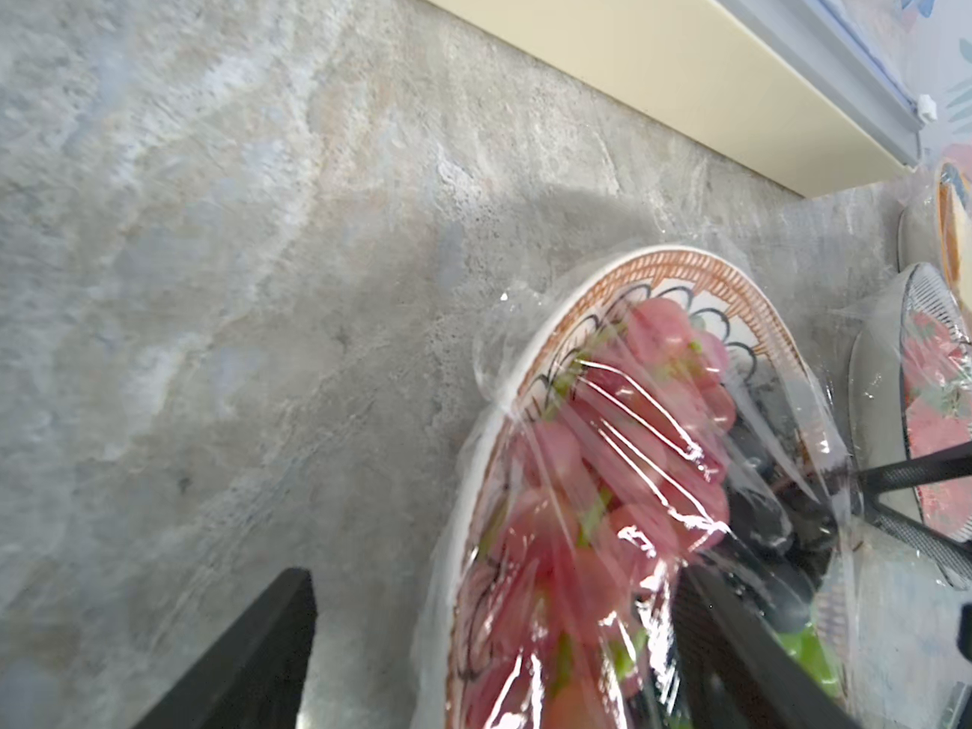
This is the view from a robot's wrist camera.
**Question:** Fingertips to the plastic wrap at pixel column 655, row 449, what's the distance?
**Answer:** approx 0.06 m

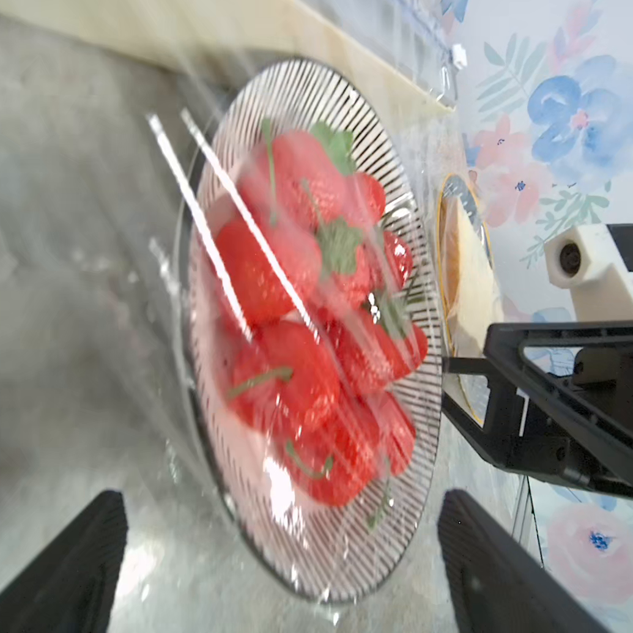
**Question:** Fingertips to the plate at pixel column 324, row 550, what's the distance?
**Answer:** approx 0.06 m

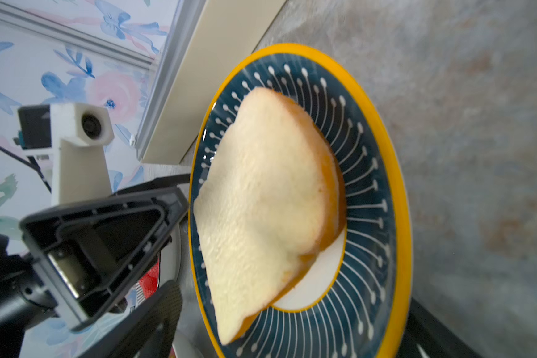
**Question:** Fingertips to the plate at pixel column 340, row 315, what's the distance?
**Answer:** approx 0.03 m

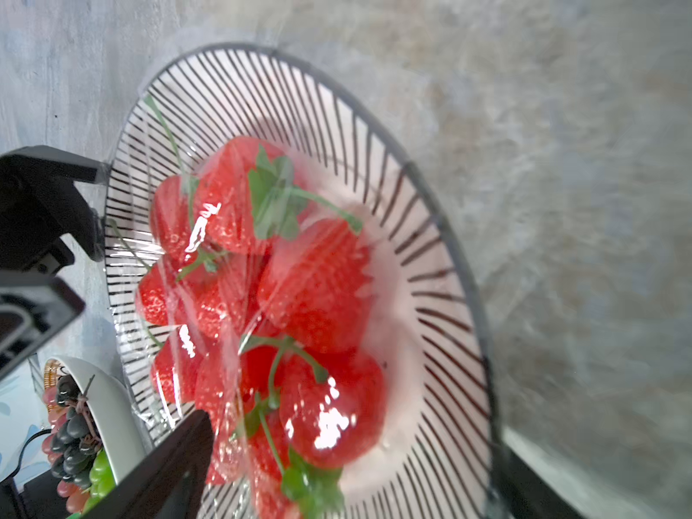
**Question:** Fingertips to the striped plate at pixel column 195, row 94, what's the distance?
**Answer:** approx 0.16 m

